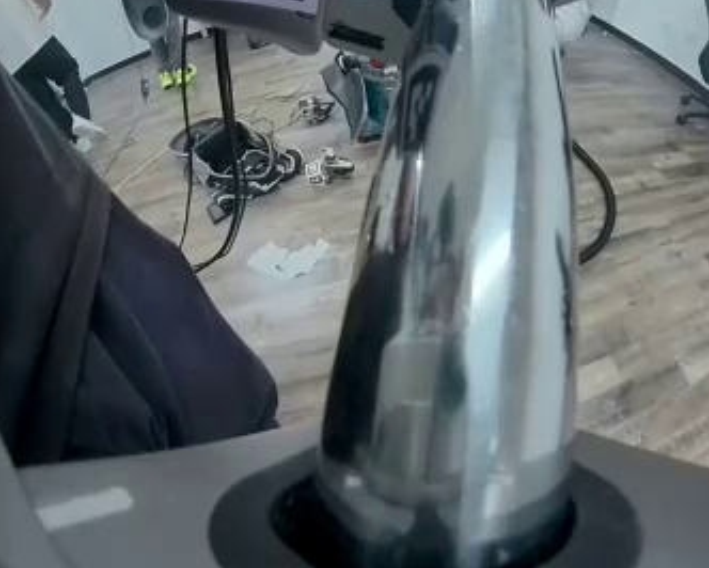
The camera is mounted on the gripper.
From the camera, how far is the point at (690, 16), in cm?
103.8 centimeters
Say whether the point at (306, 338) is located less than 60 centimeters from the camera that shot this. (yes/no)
no
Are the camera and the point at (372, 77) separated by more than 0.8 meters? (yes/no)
yes
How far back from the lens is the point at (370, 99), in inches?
50.1 inches
